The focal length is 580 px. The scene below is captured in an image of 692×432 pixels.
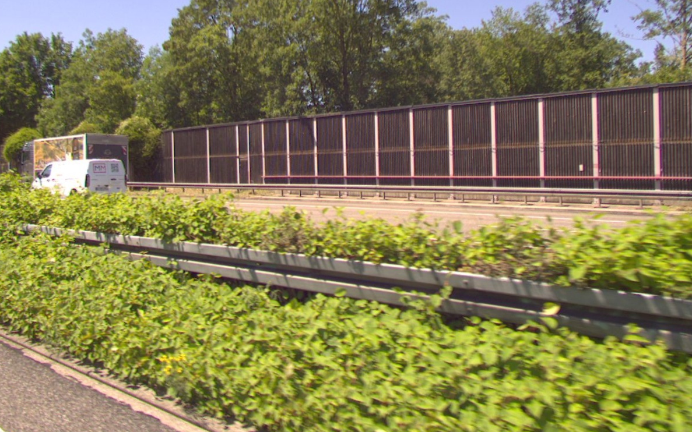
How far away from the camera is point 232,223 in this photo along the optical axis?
5934 millimetres

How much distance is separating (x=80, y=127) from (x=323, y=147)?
3184 cm

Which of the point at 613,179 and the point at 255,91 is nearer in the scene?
the point at 613,179

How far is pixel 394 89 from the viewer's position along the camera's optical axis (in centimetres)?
3558

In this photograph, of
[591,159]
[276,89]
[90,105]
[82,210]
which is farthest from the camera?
[90,105]

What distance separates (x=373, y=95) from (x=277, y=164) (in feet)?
29.0

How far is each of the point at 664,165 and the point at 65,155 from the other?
2912 cm

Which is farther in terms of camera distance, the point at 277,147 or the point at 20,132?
the point at 20,132

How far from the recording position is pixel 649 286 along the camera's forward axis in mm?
3411

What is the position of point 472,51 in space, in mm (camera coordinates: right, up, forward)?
(12513, 15942, 57578)

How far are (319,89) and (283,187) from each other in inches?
417

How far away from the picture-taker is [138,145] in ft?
100

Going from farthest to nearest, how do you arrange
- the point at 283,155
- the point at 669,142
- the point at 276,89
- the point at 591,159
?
the point at 276,89
the point at 283,155
the point at 591,159
the point at 669,142

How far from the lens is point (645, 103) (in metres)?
21.0

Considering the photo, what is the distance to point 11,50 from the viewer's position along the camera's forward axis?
60676 millimetres

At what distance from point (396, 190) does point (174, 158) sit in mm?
19734

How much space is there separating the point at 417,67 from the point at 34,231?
3082 centimetres

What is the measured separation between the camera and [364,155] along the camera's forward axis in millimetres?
28728

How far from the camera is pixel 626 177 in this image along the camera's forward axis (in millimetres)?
21499

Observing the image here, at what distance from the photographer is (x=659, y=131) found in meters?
20.9

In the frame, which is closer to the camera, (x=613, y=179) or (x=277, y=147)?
(x=613, y=179)

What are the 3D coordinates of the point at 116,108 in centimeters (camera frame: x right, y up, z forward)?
(-1923, 873, 4701)

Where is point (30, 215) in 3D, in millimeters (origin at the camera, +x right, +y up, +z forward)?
(-4724, 11, 8469)
